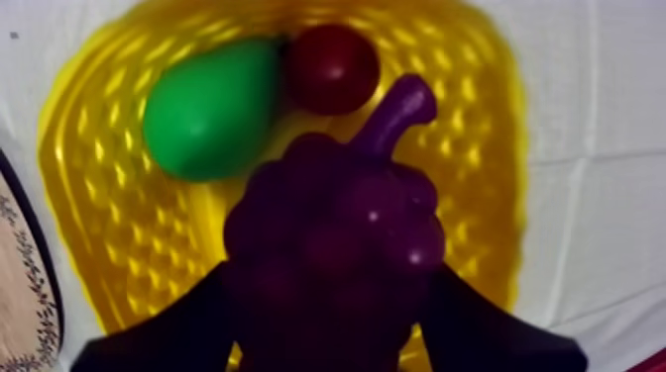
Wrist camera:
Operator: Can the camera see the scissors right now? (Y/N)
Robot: N
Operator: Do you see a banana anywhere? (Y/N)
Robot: N
